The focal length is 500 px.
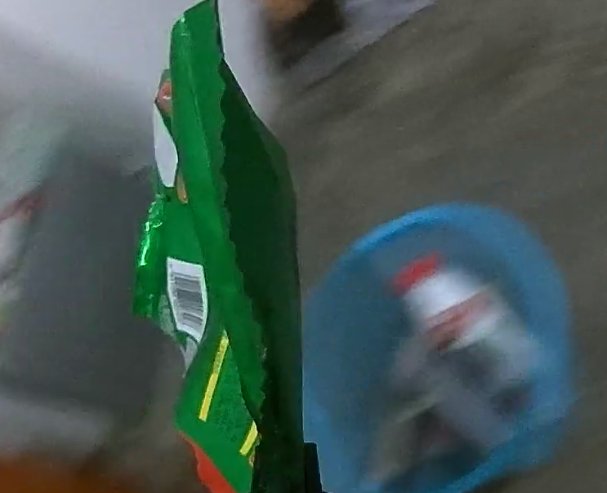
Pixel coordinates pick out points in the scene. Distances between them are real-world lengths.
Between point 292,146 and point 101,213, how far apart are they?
1.473ft

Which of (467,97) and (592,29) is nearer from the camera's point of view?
(592,29)

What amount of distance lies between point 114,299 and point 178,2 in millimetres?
767

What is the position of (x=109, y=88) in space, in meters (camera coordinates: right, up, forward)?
(-0.428, 0.374, 1.051)

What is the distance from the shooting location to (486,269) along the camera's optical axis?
0.466 m

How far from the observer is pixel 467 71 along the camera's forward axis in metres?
0.791

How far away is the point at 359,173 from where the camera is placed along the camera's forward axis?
34.78 inches

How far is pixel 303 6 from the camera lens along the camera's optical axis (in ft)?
2.995

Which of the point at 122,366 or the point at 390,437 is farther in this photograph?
the point at 122,366

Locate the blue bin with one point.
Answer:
(556, 326)

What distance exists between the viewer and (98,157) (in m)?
1.093

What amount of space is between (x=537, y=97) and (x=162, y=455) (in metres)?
0.969

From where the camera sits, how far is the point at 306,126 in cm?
109.0

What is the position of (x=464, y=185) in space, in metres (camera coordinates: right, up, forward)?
(0.228, 0.093, 0.696)

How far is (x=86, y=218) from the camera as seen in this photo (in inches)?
41.36

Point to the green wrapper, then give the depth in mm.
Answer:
(229, 259), 84 mm

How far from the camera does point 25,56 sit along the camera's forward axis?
3.187 feet

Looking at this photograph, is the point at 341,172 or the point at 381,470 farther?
the point at 341,172

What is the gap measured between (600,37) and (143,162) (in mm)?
996
